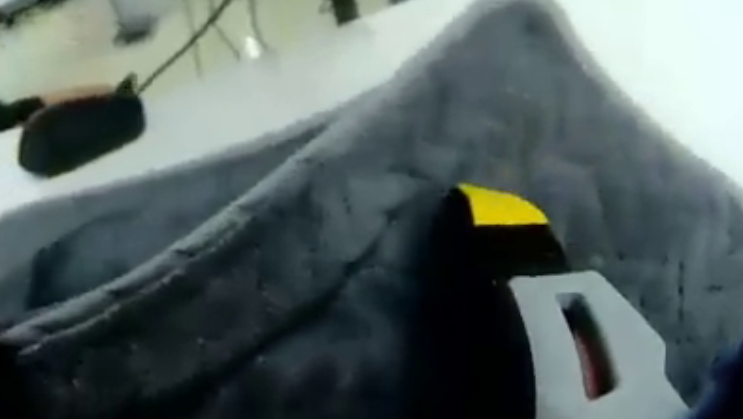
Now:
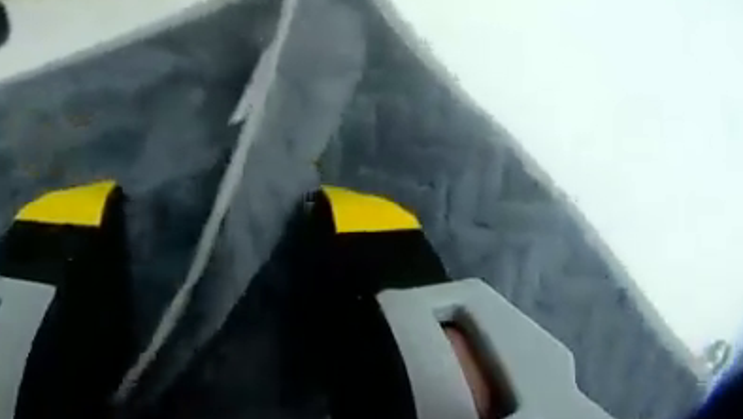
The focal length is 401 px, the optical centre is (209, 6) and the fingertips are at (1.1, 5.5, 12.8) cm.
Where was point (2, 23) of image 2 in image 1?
[137, 117]
